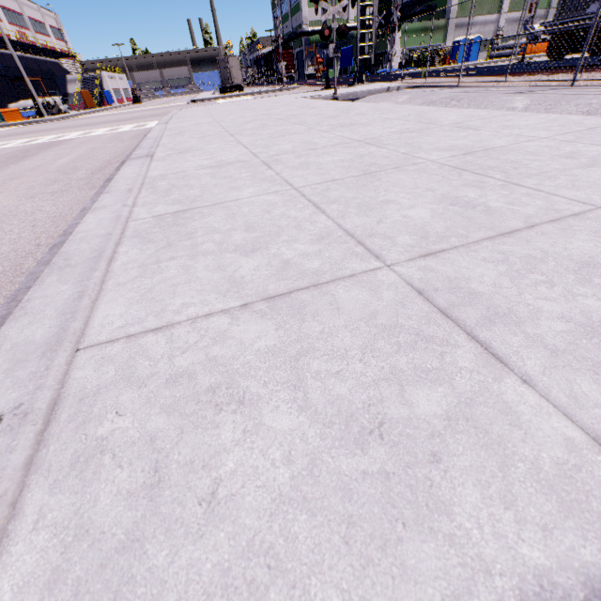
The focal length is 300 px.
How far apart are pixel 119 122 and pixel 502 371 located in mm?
20500

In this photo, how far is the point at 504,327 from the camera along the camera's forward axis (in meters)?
0.96

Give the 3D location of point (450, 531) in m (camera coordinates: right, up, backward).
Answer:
(0.28, -0.43, -0.56)

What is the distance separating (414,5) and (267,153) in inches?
2449

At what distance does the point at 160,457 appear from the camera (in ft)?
2.39

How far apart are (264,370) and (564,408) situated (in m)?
0.77

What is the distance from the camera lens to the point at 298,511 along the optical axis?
608 millimetres

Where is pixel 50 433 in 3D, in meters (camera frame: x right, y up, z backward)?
(-0.68, -0.36, -0.81)

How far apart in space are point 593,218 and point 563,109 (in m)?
5.80

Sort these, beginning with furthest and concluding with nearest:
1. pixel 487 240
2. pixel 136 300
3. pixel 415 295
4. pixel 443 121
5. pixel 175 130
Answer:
pixel 175 130 → pixel 443 121 → pixel 487 240 → pixel 136 300 → pixel 415 295

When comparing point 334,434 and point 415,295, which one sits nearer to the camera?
point 334,434

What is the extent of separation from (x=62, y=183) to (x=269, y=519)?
5975mm

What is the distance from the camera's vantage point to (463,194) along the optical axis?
75.0 inches

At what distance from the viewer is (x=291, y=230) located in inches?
68.1

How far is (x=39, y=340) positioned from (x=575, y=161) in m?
3.40

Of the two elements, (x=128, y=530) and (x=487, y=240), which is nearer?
(x=128, y=530)

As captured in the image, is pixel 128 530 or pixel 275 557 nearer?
pixel 275 557

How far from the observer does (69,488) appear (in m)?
0.69

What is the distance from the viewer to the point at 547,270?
3.85 feet

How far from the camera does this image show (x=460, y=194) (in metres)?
1.91

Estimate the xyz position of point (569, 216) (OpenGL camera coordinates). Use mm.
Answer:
(1363, 426, -1522)

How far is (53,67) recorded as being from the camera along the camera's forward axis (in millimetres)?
51531

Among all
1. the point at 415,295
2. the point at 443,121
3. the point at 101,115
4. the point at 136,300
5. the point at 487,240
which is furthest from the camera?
the point at 101,115
